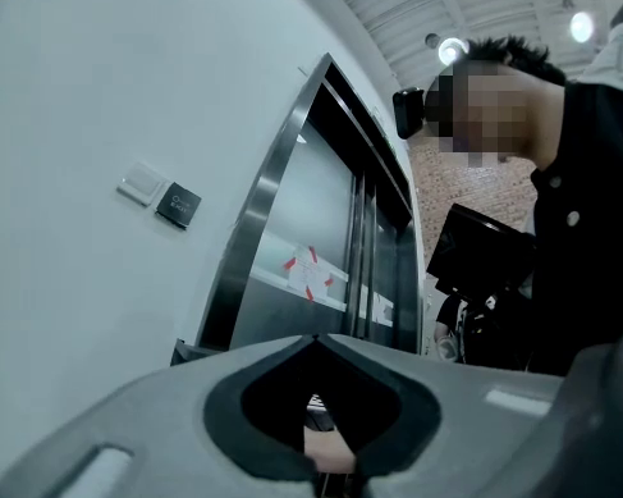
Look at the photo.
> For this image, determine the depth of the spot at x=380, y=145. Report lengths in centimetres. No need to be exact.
201
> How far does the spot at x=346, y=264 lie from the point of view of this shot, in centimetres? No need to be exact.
130
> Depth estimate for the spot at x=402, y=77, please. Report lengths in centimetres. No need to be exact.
305
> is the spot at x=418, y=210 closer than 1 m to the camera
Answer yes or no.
no
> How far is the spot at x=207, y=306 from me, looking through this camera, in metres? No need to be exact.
0.42
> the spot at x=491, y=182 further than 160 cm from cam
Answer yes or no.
yes
